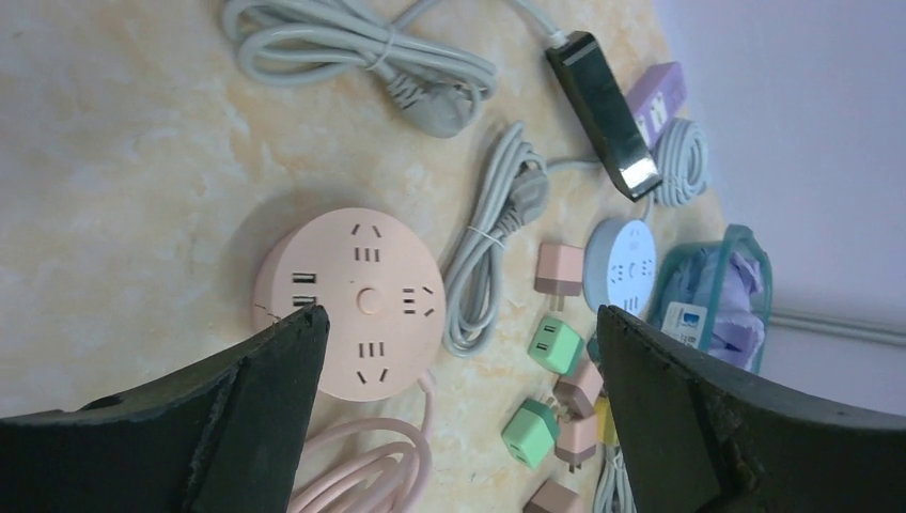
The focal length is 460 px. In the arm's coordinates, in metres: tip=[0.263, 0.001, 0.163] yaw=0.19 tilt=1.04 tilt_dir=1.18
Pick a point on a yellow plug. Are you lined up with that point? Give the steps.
Yellow plug: pixel (602, 430)
Going straight down, the gripper lands at: (305, 283)
Error right in the picture ~ 0.323 m
Error up in the picture ~ -0.179 m
Picture right, in the arm's axes = (cos(yaw), sin(yaw)) = (cos(0.19), sin(0.19)) = (0.982, 0.189)
Picture up, in the arm's axes = (-sin(yaw), cos(yaw)) = (-0.189, 0.982)
Move = error right * picture right + error up * picture up = 0.323 * (0.982, 0.189) + (-0.179) * (-0.189, 0.982) = (0.351, -0.115) m
Goal = tip + move = (0.263, 0.001) + (0.351, -0.115) = (0.614, -0.114) m
Distance to move = sqrt(0.351**2 + (-0.115)**2) = 0.369 m
Lined up (within 0.02 m)? 0.369 >= 0.02, so no
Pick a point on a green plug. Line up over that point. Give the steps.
Green plug: pixel (533, 428)
Going straight down, the gripper lands at: (305, 283)
Error right in the picture ~ 0.213 m
Error up in the picture ~ -0.145 m
Picture right, in the arm's axes = (cos(yaw), sin(yaw)) = (cos(0.19), sin(0.19)) = (0.982, 0.189)
Picture up, in the arm's axes = (-sin(yaw), cos(yaw)) = (-0.189, 0.982)
Move = error right * picture right + error up * picture up = 0.213 * (0.982, 0.189) + (-0.145) * (-0.189, 0.982) = (0.237, -0.102) m
Goal = tip + move = (0.263, 0.001) + (0.237, -0.102) = (0.500, -0.101) m
Distance to move = sqrt(0.237**2 + (-0.102)**2) = 0.258 m
Lined up already (within 0.02 m)? 0.258 >= 0.02, so no
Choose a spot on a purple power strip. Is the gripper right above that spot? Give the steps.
Purple power strip: pixel (655, 96)
Going straight down, the gripper lands at: (305, 283)
Error right in the picture ~ 0.395 m
Error up in the picture ~ 0.171 m
Picture right, in the arm's axes = (cos(yaw), sin(yaw)) = (cos(0.19), sin(0.19)) = (0.982, 0.189)
Picture up, in the arm's axes = (-sin(yaw), cos(yaw)) = (-0.189, 0.982)
Move = error right * picture right + error up * picture up = 0.395 * (0.982, 0.189) + 0.171 * (-0.189, 0.982) = (0.356, 0.243) m
Goal = tip + move = (0.263, 0.001) + (0.356, 0.243) = (0.619, 0.244) m
Distance to move = sqrt(0.356**2 + 0.243**2) = 0.431 m
Lined up (within 0.02 m)? 0.431 >= 0.02, so no
